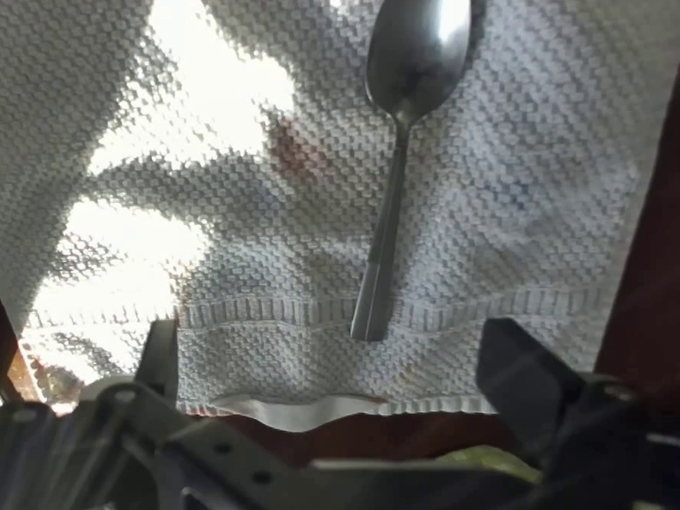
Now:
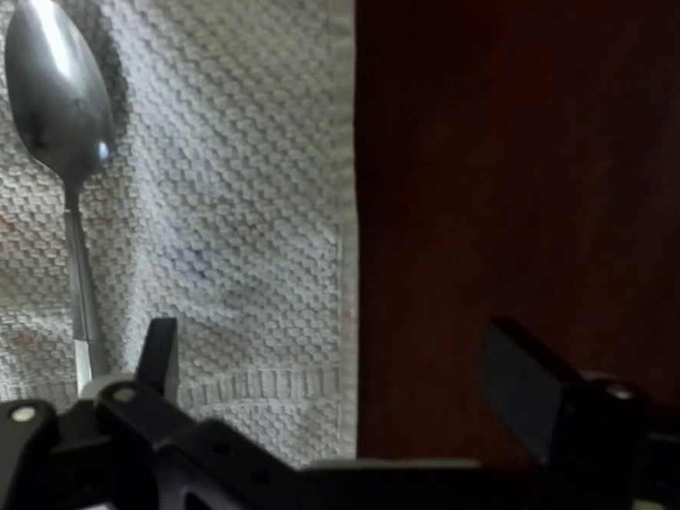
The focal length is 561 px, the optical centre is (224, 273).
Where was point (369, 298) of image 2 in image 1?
[650, 226]
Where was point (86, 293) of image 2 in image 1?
[392, 222]
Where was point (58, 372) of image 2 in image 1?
[342, 291]
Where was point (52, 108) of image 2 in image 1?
[409, 56]
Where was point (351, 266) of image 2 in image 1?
[640, 198]
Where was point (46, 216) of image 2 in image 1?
[365, 153]
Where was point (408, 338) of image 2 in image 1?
[676, 262]
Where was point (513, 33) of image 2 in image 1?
out of view
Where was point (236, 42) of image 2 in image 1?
out of view
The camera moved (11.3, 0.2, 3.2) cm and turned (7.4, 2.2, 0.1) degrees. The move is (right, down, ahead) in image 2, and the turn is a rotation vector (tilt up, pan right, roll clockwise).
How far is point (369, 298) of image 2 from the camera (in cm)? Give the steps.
Same point in image 1: (650, 226)
Lens distortion: small
With the camera's turn undone = (650, 226) rotated by (-7.4, -2.2, -0.1) degrees = (616, 298)
Shift in x = 616 - 369 = 247 px
Pixels from centre = 616 - 224 = 392 px
Depth = (focal length × move right - pixels from centre × move ahead) / shift = (561 × 11.3 - 392 × 3.2) / 247 = (6339.3 - 1254.4) / 247 = 5084.9 / 247 = 20.6 cm
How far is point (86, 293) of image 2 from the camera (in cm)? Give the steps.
Same point in image 1: (392, 222)
Lens distortion: small
With the camera's turn undone = (392, 222) rotated by (-7.4, -2.2, -0.1) degrees = (368, 294)
Shift in x = 368 - 86 = 282 px
Pixels from centre = 368 - 224 = 144 px
Depth = (focal length × move right - pixels from centre × move ahead) / shift = (561 × 11.3 - 144 × 3.2) / 282 = (6339.3 - 460.8) / 282 = 5878.5 / 282 = 20.8 cm
